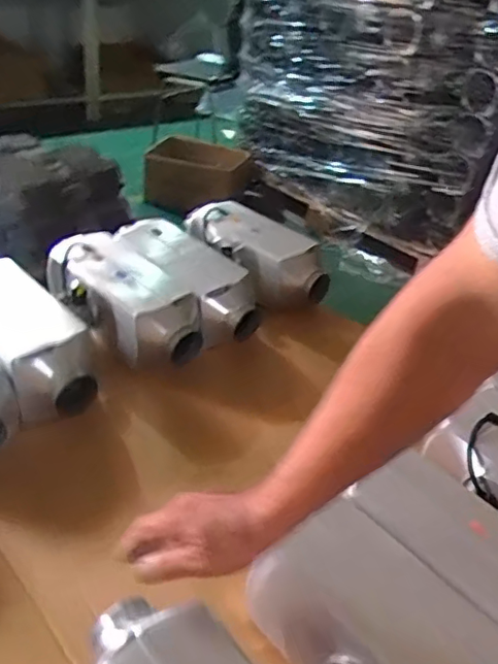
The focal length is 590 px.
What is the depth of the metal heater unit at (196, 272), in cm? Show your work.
Endpoints: (151, 218), (247, 338)
Physical size ~ 31.8 cm
Size in pixels = sqrt((247 - 151)**2 + (338 - 218)**2) = 154 px
Distance from the camera = focal length * physical size / size in pixels = 590 * 31.8 / 154 = 121.8 cm
